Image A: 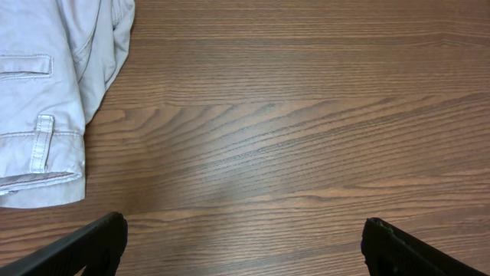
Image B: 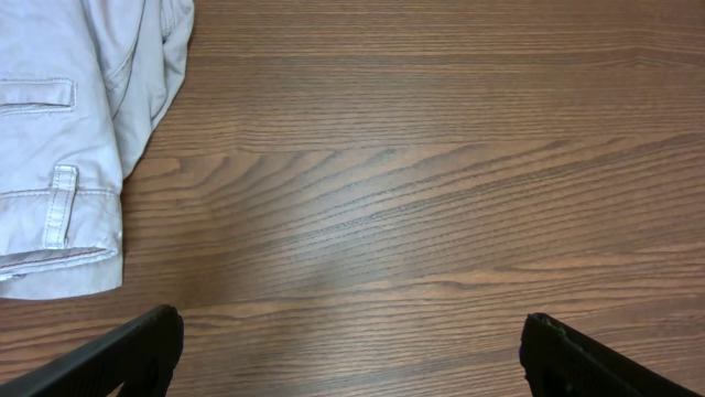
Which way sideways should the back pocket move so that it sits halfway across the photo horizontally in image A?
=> right
